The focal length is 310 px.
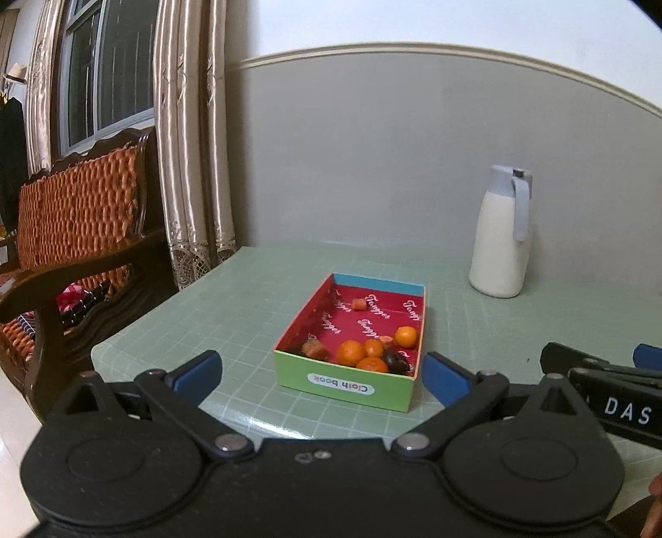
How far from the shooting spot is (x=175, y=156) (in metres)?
0.707

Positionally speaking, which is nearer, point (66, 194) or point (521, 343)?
point (521, 343)

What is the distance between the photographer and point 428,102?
1.976 feet

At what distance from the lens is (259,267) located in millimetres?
719

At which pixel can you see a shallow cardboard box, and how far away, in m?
(343, 382), 0.334 m

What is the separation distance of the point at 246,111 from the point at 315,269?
48.5cm

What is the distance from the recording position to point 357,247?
2.627 ft

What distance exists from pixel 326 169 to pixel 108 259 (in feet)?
1.995

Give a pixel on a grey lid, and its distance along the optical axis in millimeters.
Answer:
(500, 181), 503 millimeters

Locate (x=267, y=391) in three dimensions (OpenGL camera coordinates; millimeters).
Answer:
(-71, -139, -362)

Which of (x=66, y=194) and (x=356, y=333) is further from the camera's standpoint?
(x=66, y=194)

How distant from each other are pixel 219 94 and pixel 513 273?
2.696 ft

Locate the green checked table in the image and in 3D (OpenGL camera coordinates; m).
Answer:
(231, 314), at (-0.164, -0.062, -0.530)

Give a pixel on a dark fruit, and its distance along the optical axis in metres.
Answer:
[394,359], 0.378 metres

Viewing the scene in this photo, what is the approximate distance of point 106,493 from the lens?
3.5 cm

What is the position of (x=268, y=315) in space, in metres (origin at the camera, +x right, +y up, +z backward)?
(-0.097, -0.063, -0.529)

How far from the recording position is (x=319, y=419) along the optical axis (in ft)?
1.056

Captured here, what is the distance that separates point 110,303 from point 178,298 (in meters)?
0.353

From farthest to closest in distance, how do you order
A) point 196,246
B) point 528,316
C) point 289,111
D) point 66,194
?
point 66,194, point 196,246, point 289,111, point 528,316

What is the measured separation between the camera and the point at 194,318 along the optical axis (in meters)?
0.515

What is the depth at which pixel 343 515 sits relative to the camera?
0.133ft
